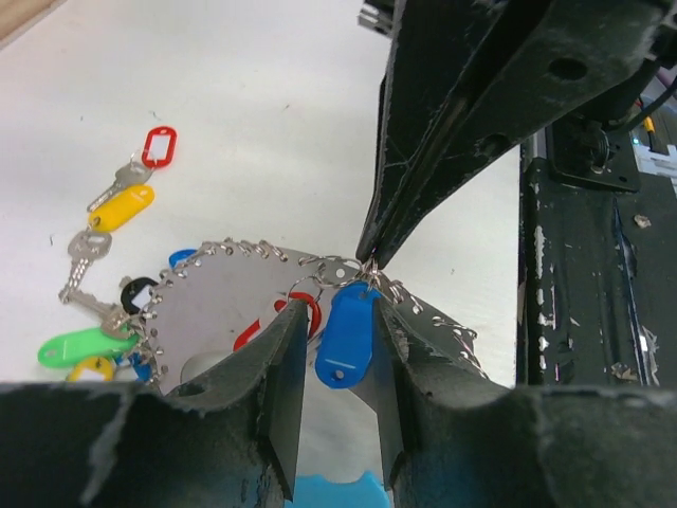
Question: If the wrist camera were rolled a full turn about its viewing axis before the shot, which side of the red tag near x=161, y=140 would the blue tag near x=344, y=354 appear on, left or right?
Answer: Right.

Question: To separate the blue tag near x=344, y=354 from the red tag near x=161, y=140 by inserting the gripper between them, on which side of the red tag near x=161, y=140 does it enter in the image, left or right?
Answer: Right.

